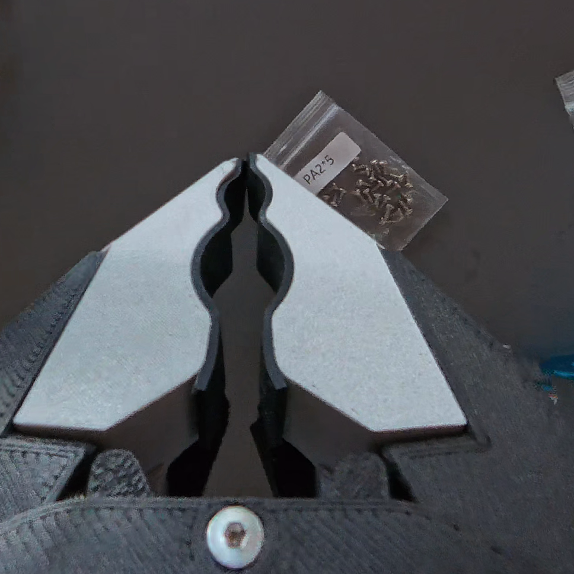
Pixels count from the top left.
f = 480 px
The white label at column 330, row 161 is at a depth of 0.170m.
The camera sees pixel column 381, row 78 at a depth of 0.167m.
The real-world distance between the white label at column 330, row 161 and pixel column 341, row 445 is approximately 0.119m.
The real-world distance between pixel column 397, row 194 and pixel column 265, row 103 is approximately 0.058m.
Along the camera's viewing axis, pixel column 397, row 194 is 0.171m out.
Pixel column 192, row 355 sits 0.077m from the camera.
